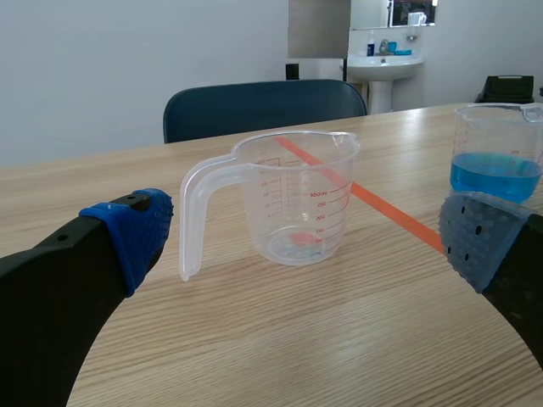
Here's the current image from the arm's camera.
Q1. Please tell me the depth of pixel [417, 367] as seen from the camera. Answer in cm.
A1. 17.5

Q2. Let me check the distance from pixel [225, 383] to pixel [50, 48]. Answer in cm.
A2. 104.4

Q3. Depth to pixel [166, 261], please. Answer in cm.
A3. 27.2

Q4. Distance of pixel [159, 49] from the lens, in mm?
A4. 1073

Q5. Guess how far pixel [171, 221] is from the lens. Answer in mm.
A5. 334

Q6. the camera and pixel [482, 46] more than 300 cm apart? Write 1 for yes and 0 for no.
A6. 0

